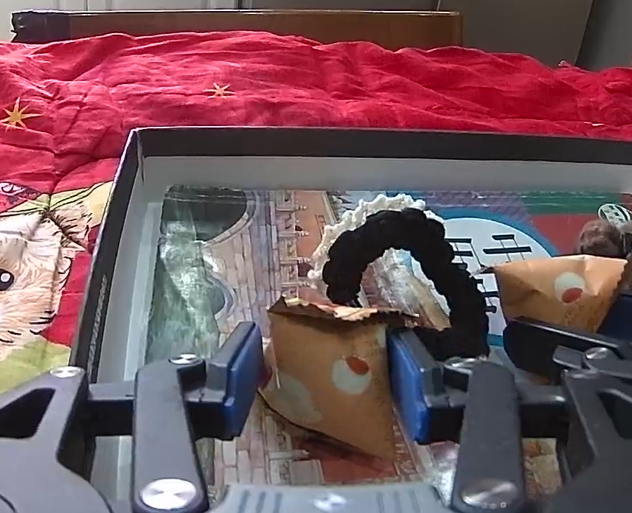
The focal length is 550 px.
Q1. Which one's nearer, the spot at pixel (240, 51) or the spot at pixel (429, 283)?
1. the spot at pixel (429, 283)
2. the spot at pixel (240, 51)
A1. 1.

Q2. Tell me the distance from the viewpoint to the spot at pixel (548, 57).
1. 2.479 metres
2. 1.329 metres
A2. 2.

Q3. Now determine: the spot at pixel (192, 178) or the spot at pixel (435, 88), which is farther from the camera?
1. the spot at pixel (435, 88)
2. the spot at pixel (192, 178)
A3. 1.

